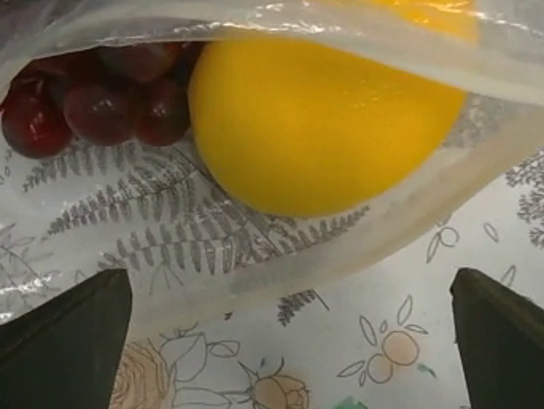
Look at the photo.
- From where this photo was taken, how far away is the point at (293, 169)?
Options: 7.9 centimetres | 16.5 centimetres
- 16.5 centimetres
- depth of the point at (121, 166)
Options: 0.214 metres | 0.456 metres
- 0.214 metres
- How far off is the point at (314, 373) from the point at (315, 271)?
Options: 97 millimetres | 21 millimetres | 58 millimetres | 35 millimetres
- 35 millimetres
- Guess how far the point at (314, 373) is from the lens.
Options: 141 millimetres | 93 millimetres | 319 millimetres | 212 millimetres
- 212 millimetres
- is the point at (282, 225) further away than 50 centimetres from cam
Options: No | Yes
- No
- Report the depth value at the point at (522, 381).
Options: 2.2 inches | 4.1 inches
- 4.1 inches
